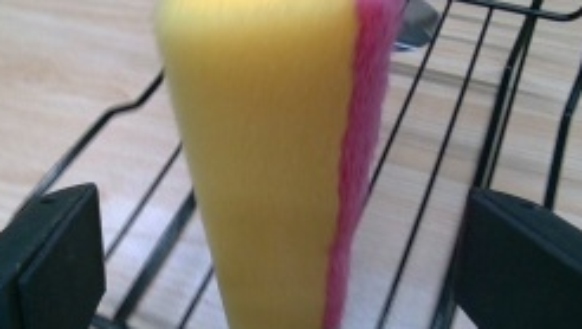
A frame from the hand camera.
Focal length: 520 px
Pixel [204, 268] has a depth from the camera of 197 millimetres.
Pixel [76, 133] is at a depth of 245 millimetres.
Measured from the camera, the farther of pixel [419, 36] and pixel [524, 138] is pixel [419, 36].
